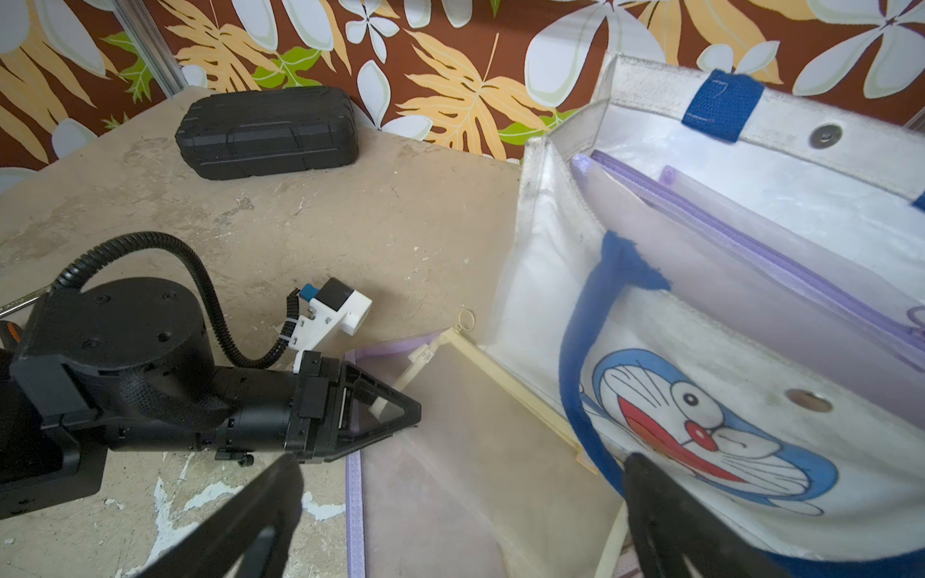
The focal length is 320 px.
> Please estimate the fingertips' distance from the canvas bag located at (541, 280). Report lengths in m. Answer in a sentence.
The gap between the jaw tips and the canvas bag located at (541, 280) is about 0.150 meters.
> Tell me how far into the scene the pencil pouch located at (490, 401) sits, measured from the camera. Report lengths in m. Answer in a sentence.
The camera sees the pencil pouch located at (490, 401) at a depth of 0.326 meters.
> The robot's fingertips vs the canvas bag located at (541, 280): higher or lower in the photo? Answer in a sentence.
The robot's fingertips are lower in the photo.
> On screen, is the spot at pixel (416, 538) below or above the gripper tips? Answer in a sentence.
In the image, the spot at pixel (416, 538) is below the gripper tips.
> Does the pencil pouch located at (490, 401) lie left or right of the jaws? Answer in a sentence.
Relative to the gripper, the pencil pouch located at (490, 401) is on the right.
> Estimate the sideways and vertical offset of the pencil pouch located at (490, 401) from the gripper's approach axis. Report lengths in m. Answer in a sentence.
Aligning the claw with the pencil pouch located at (490, 401) in the gripper's frame takes 0.028 meters to the right and 0.153 meters down.
